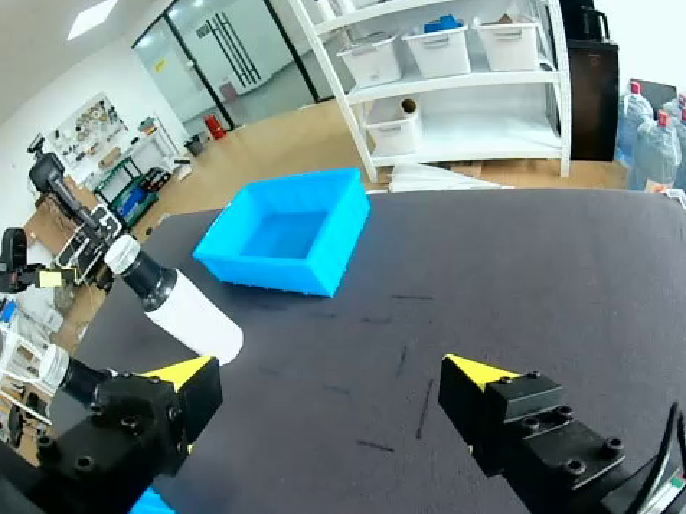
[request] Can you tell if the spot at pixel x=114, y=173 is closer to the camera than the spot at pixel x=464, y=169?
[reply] Nope.
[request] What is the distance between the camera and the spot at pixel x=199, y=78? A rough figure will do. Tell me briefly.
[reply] Around 3.6 meters.
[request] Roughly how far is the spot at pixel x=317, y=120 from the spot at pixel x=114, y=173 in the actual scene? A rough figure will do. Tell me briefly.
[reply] 2.9 meters
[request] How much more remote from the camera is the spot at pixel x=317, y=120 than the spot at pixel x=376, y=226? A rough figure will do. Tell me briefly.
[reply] Around 2.7 meters, I think.
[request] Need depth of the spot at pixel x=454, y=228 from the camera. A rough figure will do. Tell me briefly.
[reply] About 0.4 meters.
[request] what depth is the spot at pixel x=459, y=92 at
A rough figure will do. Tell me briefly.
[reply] The camera is 1.4 meters from the spot at pixel x=459, y=92.
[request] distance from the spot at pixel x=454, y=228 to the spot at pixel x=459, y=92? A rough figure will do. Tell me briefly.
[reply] Close to 1.5 meters.
